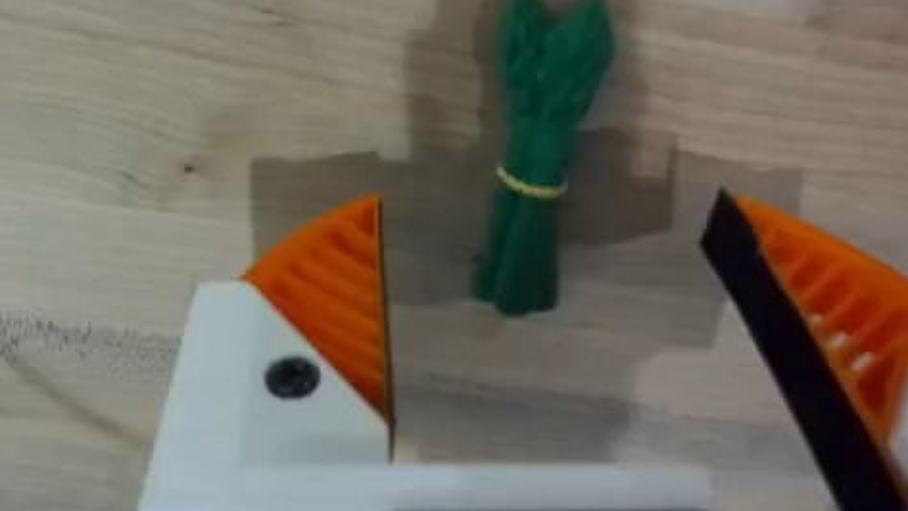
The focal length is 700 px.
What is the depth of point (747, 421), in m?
0.197
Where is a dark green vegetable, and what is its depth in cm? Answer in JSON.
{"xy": [542, 145], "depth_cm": 15.1}
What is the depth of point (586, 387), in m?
0.192
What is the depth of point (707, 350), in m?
0.188
